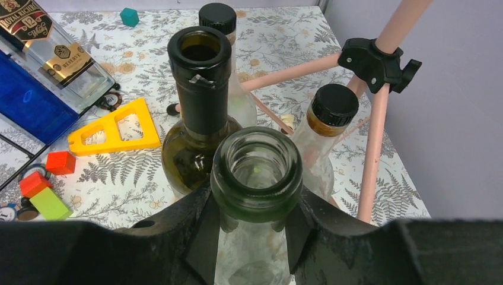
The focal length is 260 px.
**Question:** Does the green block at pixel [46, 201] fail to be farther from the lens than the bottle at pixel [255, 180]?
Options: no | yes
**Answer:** no

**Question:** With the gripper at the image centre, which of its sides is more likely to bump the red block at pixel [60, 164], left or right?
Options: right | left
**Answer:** left

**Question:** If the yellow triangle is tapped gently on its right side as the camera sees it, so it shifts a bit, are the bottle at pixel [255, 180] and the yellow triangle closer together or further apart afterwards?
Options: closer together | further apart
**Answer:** further apart

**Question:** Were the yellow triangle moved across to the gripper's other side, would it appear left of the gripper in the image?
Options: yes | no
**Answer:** no

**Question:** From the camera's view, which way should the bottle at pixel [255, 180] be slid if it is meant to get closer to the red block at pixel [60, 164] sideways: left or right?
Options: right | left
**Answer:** left

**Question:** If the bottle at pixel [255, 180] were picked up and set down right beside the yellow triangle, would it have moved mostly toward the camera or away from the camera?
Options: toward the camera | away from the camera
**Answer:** away from the camera

